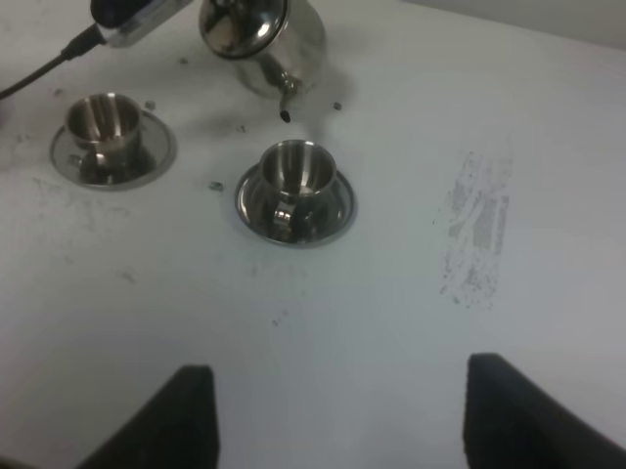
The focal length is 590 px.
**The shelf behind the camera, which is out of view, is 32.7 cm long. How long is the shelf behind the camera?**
The shelf behind the camera is 32.7 cm long.

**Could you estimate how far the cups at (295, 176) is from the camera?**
46.5 cm.

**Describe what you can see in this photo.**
Two shiny metal cups sit on matching saucers on a scuffed white surface, with a metal pot near the top edge. Part of a device with a black cable shows at the top left. Two dark, blurry gripper fingers reach in from the bottom.

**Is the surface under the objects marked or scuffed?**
Yes, it is.

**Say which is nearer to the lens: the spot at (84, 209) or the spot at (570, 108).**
The spot at (84, 209).

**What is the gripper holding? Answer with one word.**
Nothing

